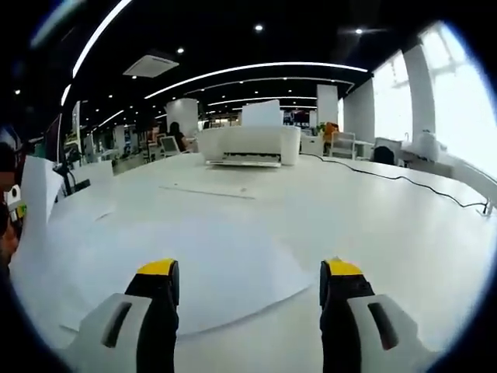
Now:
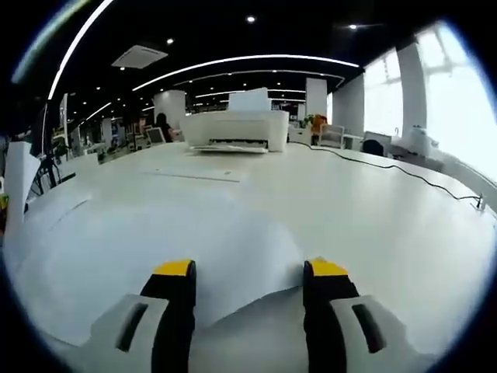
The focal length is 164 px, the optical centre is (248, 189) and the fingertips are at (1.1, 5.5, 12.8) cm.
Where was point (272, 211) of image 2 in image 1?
[284, 228]
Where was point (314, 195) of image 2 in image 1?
[324, 211]
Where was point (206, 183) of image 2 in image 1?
[222, 200]
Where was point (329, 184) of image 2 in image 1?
[338, 200]
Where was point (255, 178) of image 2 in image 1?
[268, 194]
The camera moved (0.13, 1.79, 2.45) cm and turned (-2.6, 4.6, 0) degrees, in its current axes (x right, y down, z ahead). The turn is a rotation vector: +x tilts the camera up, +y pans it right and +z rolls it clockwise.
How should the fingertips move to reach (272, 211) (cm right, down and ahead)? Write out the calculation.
Same point in image 1: (284, 228)
Lens distortion: small
Without the rotation = (284, 228) rotated by (2.6, -4.6, 0) degrees = (270, 220)
Parallax in y = 220 - 211 = 9 px, too small to triangulate
Depth ~ 20.2 cm
Right of the camera = (x - centre x) * depth / focal length = (272 - 248) * 20.2 / 164 = 3.0 cm
Down from the camera = (y - centre y) * depth / focal length = (211 - 189) * 20.2 / 164 = 2.7 cm
From the fingertips = (right, down, depth) - fingertips = (3.0, 2.7, 20.2) - (1.1, 5.5, 12.8) = (1.9, -2.8, 7.4) cm
Between the fingers? no
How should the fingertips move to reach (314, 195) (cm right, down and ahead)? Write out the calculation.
Same point in image 1: (324, 211)
Lens distortion: small
Without the rotation = (324, 211) rotated by (2.6, -4.6, 0) degrees = (308, 203)
Parallax in y = 203 - 195 = 8 px, too small to triangulate
Depth ~ 24.3 cm
Right of the camera ~ 10.4 cm
Down from the camera ~ 1.0 cm
From the fingertips = (right, down, depth) - fingertips = (10.4, 1.0, 24.3) - (1.1, 5.5, 12.8) = (9.3, -4.5, 11.5) cm
Between the fingers? no
